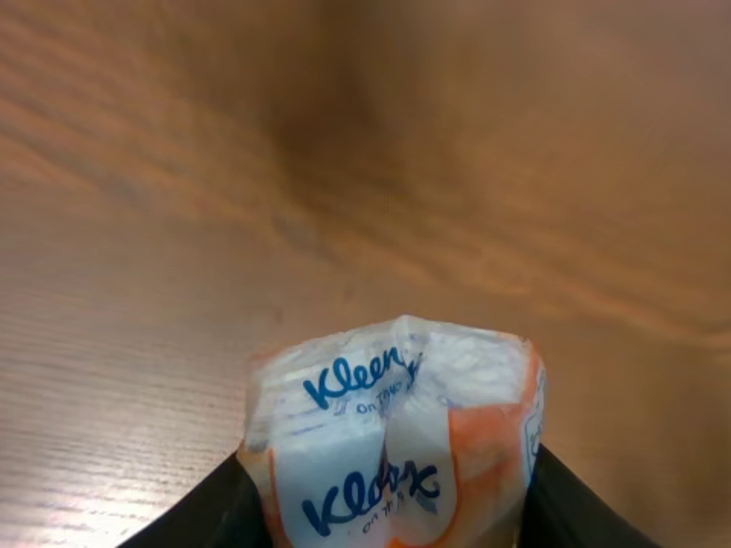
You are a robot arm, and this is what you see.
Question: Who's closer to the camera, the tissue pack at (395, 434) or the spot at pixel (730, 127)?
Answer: tissue pack at (395, 434)

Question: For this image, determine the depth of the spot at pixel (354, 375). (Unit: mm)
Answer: 76

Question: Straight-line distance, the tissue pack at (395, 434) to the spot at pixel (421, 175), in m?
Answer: 0.219

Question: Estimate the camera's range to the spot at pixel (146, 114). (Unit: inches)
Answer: 9.1

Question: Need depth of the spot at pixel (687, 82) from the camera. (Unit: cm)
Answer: 33.1

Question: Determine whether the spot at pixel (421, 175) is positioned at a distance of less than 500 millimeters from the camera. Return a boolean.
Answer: true

